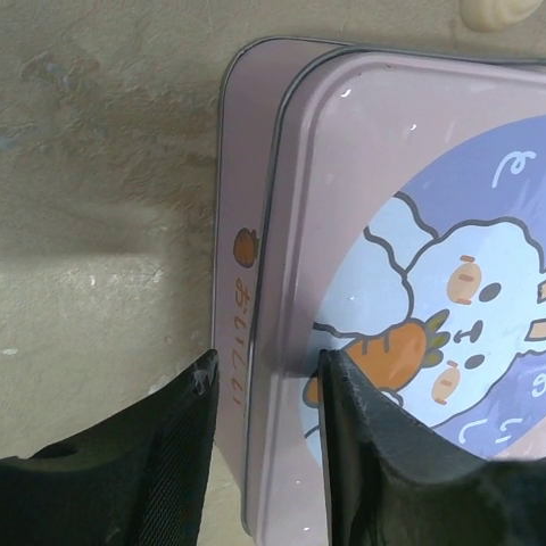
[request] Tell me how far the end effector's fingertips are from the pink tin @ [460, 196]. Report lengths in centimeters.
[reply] About 7 centimeters
